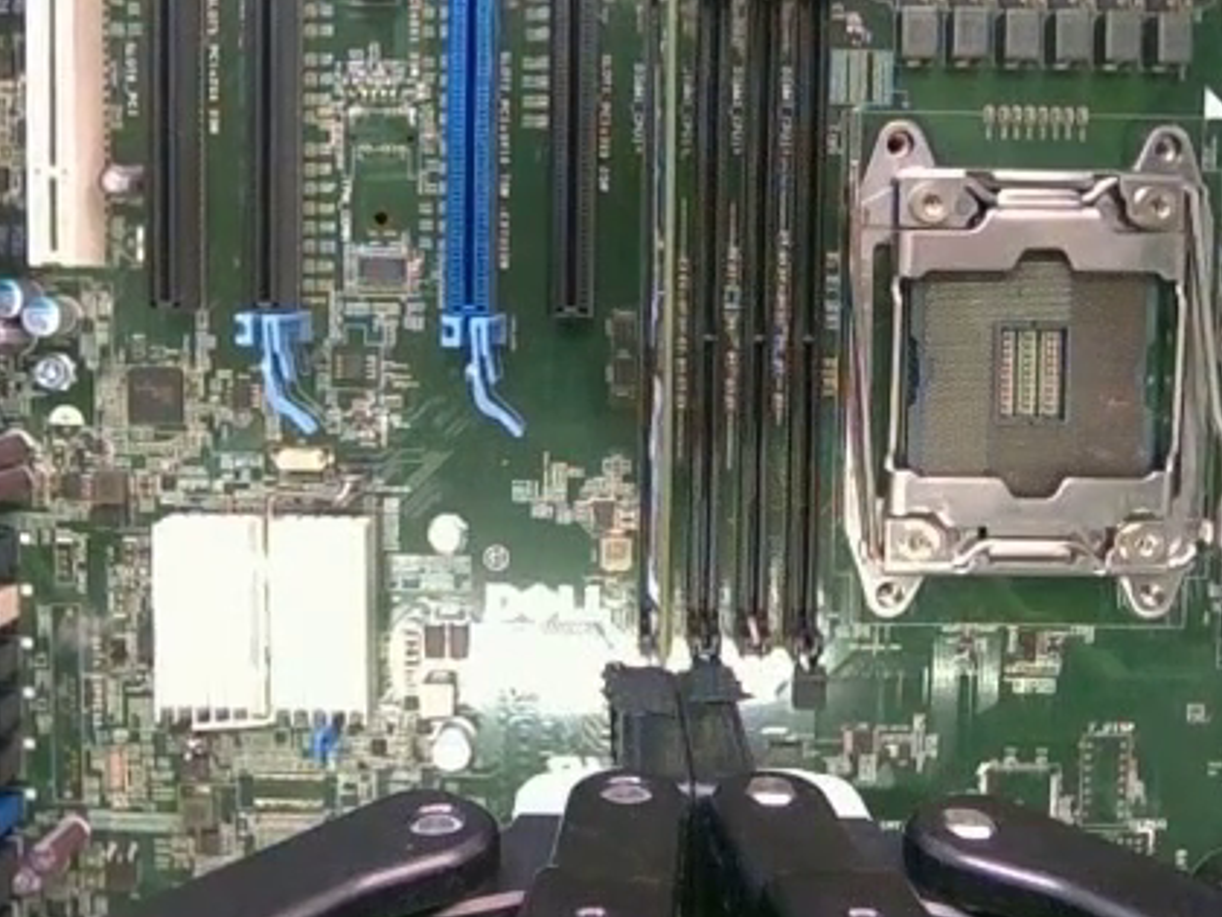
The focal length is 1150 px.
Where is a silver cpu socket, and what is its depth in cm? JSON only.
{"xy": [1040, 426], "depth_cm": 23.7}
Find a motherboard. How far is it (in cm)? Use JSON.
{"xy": [766, 164], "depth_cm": 23.5}
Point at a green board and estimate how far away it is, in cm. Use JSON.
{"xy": [1025, 688], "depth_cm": 24.3}
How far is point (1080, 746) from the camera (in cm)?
24.4
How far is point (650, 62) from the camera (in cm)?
23.5
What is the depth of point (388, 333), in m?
0.239
